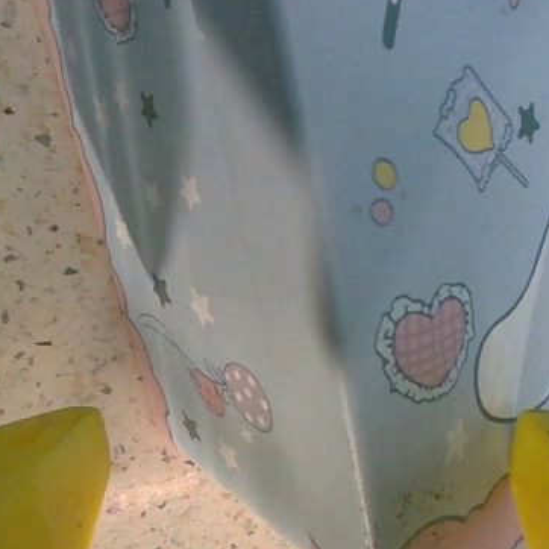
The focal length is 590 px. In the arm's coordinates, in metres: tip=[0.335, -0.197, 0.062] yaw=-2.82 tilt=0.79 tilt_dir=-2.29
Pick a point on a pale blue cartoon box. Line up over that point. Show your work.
Pale blue cartoon box: pixel (425, 125)
Spot straight below the gripper: (306, 440)
Error right in the picture ~ -0.002 m
Error up in the picture ~ 0.048 m
Picture right, in the arm's axes = (cos(yaw), sin(yaw)) = (cos(-2.82), sin(-2.82)) = (-0.949, -0.316)
Picture up, in the arm's axes = (-sin(yaw), cos(yaw)) = (0.316, -0.949)
Move = error right * picture right + error up * picture up = -0.002 * (-0.949, -0.316) + 0.048 * (0.316, -0.949) = (0.017, -0.045) m
Goal = tip + move = (0.335, -0.197) + (0.017, -0.045) = (0.352, -0.242) m
Distance to move = sqrt(0.017**2 + (-0.045)**2) = 0.048 m
Lined up before the move (within 0.02 m)? 0.048 >= 0.02, so no
